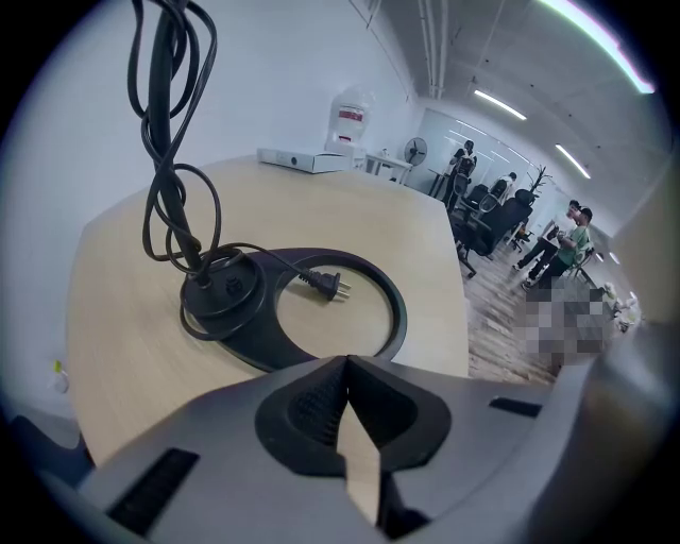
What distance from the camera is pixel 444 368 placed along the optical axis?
0.13 meters

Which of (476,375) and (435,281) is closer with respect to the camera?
(435,281)

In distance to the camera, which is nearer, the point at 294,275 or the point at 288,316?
the point at 288,316

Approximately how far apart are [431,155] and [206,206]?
16.845 ft

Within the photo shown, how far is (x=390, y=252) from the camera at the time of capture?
248mm

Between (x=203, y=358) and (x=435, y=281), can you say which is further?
(x=435, y=281)

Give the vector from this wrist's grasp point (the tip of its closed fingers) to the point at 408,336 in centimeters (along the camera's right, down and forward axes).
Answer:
(6.0, 1.1, 4.1)

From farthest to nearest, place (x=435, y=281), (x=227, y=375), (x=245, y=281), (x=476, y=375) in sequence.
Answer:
(x=476, y=375), (x=435, y=281), (x=245, y=281), (x=227, y=375)

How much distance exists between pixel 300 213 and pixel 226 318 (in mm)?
232

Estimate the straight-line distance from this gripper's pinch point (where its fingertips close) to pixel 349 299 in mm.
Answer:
65

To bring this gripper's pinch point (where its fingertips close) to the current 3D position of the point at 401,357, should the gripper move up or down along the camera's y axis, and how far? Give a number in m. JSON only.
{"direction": "down", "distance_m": 0.025}

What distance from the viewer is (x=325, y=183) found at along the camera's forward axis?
44.2 cm

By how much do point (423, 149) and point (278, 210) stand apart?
4.90 meters

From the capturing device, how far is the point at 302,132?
91.0 centimetres

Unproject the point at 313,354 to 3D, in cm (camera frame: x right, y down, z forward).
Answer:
(-2.4, 6.8, 12.4)

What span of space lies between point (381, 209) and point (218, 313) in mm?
375

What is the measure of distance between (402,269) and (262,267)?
7.19 inches

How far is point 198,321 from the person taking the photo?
10.4 centimetres

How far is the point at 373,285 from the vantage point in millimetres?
189

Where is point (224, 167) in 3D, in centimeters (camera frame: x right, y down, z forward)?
(-47.3, -42.8, 48.8)

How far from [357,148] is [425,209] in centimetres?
112.6

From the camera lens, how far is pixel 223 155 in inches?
22.63

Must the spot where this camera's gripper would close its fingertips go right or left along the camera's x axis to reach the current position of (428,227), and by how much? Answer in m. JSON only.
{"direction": "right", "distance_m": 0.204}

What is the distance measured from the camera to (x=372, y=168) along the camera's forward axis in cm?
242.4

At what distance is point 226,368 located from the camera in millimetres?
101

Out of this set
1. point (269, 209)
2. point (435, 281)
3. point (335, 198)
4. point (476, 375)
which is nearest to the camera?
point (435, 281)

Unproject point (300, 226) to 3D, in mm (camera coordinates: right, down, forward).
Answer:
(-69, -77, 254)
